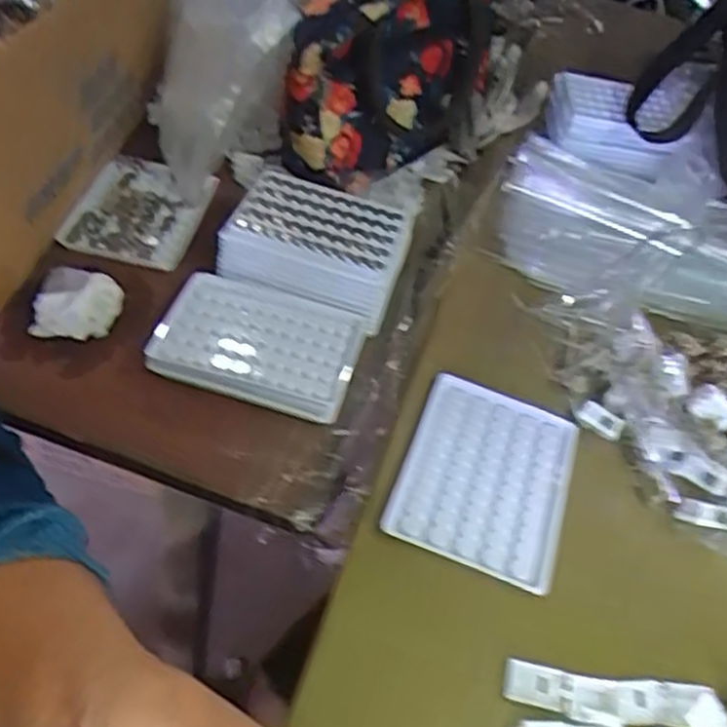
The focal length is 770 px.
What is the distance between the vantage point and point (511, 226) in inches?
24.12

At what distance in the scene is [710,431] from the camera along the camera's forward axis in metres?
0.47

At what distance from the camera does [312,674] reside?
0.37 meters

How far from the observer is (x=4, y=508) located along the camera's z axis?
343 millimetres

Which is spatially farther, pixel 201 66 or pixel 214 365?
pixel 201 66

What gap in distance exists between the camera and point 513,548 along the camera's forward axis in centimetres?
43.1

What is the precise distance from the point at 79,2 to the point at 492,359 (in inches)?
15.64

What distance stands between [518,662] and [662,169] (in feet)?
1.66

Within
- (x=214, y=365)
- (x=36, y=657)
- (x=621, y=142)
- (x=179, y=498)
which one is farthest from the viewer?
(x=621, y=142)

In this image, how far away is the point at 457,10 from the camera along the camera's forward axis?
68.9cm

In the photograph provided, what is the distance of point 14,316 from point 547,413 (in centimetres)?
36.7

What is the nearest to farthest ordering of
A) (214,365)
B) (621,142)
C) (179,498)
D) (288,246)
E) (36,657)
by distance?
(36,657) → (214,365) → (288,246) → (179,498) → (621,142)

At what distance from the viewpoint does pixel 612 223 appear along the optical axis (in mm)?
635

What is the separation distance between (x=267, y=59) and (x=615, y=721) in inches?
19.76

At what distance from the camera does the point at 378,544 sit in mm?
421

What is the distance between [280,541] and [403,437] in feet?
2.65

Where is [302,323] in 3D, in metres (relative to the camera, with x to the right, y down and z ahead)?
(-0.043, -0.029, 0.544)

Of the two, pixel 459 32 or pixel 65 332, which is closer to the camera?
pixel 65 332

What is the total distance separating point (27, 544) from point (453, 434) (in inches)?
9.69

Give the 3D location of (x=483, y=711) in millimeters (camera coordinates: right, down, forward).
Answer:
(57, 166, 369)

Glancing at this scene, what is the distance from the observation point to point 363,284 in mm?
555

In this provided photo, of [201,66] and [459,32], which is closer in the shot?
[201,66]

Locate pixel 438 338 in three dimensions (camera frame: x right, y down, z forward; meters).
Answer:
(0.052, -0.017, 0.534)
